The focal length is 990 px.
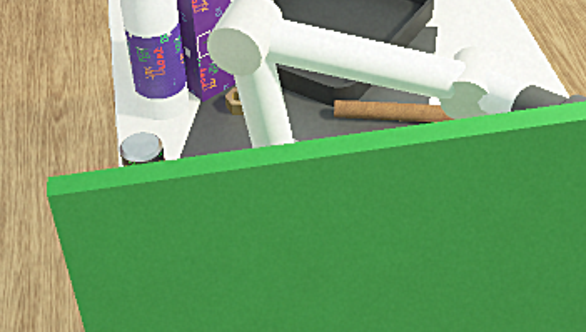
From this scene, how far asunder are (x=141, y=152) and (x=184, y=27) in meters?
0.273

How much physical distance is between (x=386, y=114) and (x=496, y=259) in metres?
0.581

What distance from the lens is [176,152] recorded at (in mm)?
1388

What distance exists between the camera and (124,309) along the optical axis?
808 millimetres

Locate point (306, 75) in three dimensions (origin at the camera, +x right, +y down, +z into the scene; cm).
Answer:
(1.9, -13.2, 144.4)

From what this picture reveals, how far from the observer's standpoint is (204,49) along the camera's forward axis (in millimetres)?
1408

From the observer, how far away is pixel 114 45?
1.575m

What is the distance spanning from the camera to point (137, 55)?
1364 mm

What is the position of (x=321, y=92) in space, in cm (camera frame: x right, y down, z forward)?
(4.1, -10.8, 144.2)

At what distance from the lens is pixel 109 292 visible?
791 mm

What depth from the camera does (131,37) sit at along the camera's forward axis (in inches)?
53.05

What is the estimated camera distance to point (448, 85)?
1.099 metres

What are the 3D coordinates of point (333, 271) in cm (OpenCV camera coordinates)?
(3.3, 8.7, 82.1)

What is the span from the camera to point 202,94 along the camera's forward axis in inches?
57.29

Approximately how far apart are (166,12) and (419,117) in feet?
1.266
